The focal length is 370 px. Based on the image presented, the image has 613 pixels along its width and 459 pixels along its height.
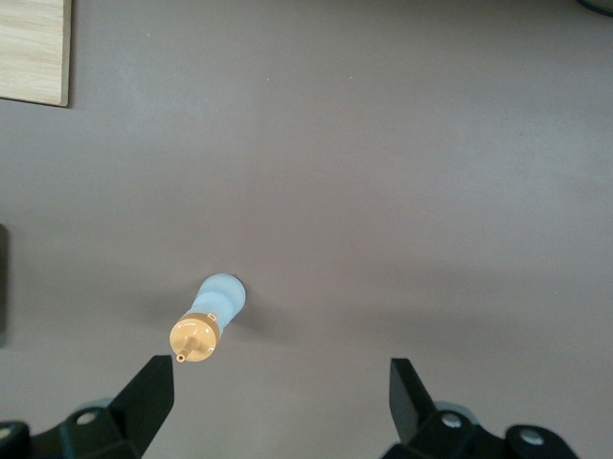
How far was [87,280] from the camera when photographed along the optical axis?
57.0 centimetres

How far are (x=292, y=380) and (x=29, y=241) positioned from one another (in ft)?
1.512

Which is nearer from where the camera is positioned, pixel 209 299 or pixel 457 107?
pixel 209 299

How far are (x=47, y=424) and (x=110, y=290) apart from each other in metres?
0.263

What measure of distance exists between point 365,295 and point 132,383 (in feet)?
1.571

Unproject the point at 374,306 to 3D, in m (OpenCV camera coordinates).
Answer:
(0.102, 0.118, 0.582)

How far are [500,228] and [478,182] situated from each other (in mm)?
80

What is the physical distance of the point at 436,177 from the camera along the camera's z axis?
550 mm

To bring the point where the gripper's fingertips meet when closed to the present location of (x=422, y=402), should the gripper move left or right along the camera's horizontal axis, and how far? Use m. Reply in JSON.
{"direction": "right", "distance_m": 0.046}

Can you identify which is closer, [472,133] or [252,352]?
[472,133]

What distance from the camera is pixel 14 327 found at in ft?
1.904

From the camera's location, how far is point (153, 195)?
1.801 feet

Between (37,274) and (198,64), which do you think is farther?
(37,274)

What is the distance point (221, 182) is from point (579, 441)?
28.88 inches

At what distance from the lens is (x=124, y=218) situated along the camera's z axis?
1.818ft

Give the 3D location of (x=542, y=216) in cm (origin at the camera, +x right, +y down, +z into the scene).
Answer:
(35.6, -2.2, 56.1)

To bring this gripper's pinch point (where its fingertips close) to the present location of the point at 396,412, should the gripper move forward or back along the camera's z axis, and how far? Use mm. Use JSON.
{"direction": "back", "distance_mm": 28}

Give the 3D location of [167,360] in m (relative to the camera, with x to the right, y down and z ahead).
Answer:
(-0.062, 0.057, 0.163)

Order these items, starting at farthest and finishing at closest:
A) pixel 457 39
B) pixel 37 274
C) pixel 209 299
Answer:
pixel 37 274, pixel 457 39, pixel 209 299

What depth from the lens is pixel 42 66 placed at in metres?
0.503

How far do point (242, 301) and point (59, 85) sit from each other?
1.301ft

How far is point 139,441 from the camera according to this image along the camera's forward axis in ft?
0.401

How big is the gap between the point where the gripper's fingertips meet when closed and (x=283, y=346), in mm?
447

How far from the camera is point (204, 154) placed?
0.540 metres

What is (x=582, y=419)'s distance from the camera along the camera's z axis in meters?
0.618

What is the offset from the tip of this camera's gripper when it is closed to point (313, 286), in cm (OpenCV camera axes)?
(1.8, 2.6, 41.1)

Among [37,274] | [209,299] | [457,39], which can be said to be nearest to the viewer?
[209,299]
